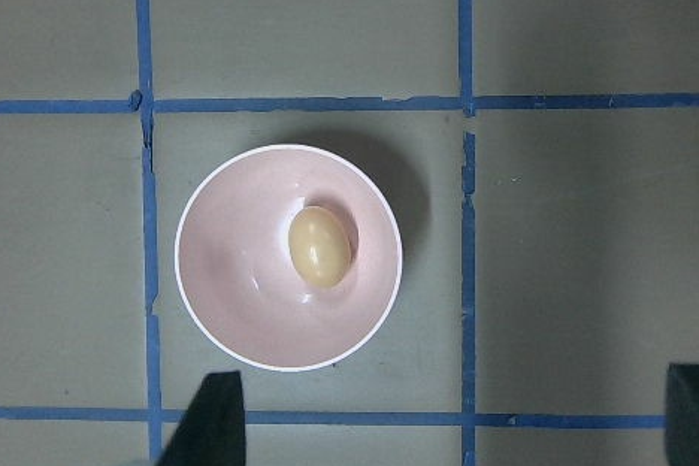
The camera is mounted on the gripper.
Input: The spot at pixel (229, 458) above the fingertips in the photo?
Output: No.
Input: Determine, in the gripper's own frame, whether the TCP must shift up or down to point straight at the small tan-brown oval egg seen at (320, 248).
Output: It's down in the gripper's frame.
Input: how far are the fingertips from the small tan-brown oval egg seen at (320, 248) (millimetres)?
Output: I'd put it at 329 mm.
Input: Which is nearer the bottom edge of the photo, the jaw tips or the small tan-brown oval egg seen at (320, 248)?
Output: The jaw tips are closer to the bottom edge than the small tan-brown oval egg seen at (320, 248).
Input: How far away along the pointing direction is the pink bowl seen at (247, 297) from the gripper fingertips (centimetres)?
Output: Approx. 32.5 cm.
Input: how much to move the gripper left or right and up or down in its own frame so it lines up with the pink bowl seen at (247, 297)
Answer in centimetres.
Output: Go 12.1 cm to the left and 9.3 cm down.
